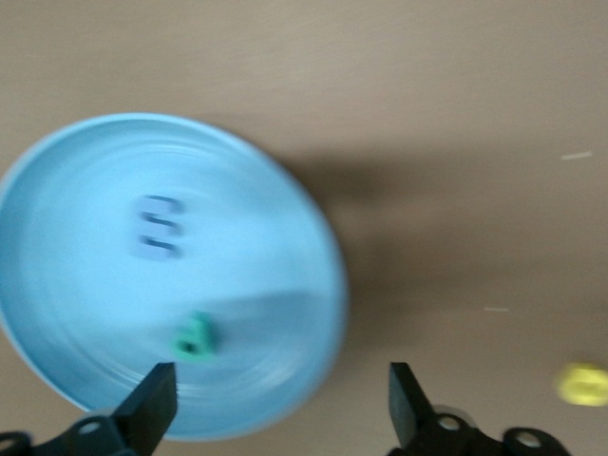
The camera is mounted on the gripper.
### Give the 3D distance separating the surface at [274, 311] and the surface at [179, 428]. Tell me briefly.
The distance is about 101 mm.

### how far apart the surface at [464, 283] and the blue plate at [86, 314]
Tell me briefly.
Approximately 231 mm.

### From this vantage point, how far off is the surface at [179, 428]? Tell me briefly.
Close to 234 mm.

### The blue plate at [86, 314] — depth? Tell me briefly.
Around 226 mm.

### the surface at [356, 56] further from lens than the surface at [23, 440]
Yes

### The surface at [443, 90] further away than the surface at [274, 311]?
No

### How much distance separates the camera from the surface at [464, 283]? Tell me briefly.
219 mm.

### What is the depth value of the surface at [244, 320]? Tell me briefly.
225 mm or so.

